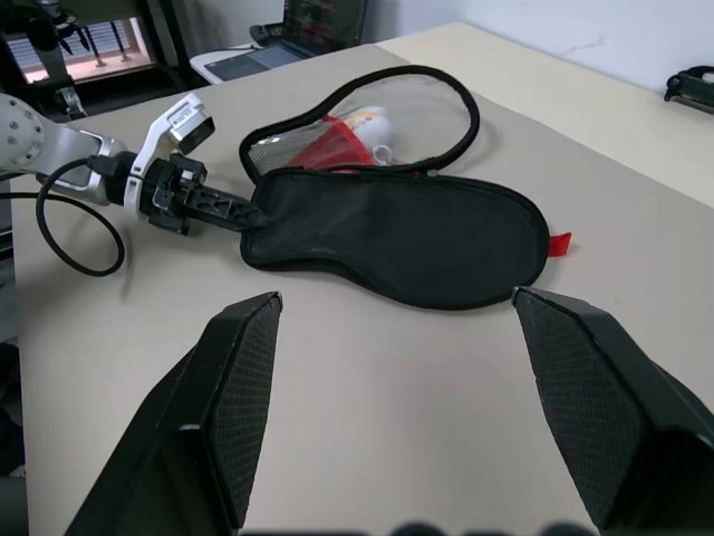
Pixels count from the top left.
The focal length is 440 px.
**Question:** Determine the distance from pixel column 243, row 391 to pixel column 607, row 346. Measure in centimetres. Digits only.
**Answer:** 6.0

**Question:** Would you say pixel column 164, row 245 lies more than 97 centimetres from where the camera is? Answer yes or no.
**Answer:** No

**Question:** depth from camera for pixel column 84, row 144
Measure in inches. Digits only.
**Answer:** 15.5

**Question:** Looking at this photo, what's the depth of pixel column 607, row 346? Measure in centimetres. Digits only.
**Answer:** 7.0

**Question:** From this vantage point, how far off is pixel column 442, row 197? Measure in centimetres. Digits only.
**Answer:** 44.4

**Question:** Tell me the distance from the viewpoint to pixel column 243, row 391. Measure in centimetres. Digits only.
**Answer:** 7.3

